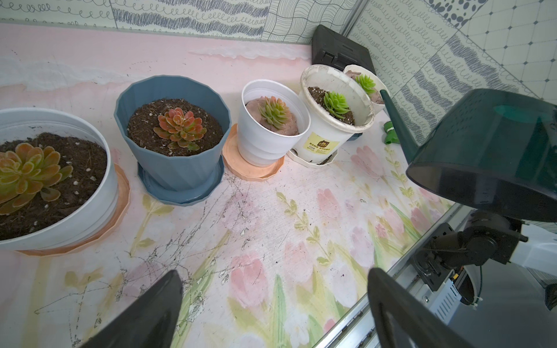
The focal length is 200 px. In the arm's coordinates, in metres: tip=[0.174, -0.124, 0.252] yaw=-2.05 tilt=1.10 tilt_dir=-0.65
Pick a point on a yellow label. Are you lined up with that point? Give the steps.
Yellow label: pixel (319, 145)
Going straight down, the gripper lands at: (223, 301)
Error right in the image ≈ 0.150 m
Error up in the image ≈ 0.257 m
Image right, in the arm's axes = (cos(yaw), sin(yaw)) = (cos(-2.05), sin(-2.05)) = (-0.461, -0.887)
Image up, in the arm's axes = (-sin(yaw), cos(yaw)) = (0.887, -0.461)
Move = error right · image right + error up · image up = 0.150 · (-0.461, -0.887) + 0.257 · (0.887, -0.461) = (0.159, -0.252) m
New position = tip + move = (0.174, -0.124) + (0.159, -0.252) = (0.333, -0.376) m
Length of the move = √(0.159² + (-0.252)²) = 0.298 m
Lined up (within 0.02 m)? 0.298 ≥ 0.02, so no
